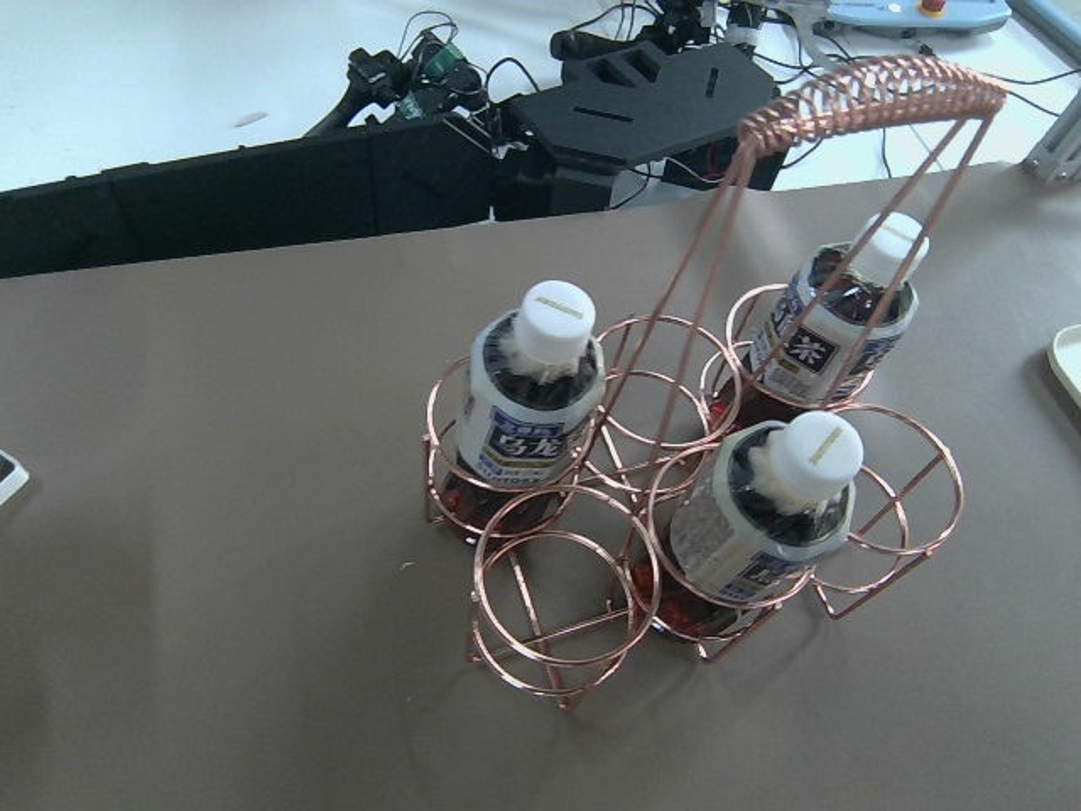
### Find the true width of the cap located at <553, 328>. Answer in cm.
3.1

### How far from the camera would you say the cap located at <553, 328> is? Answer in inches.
13.3

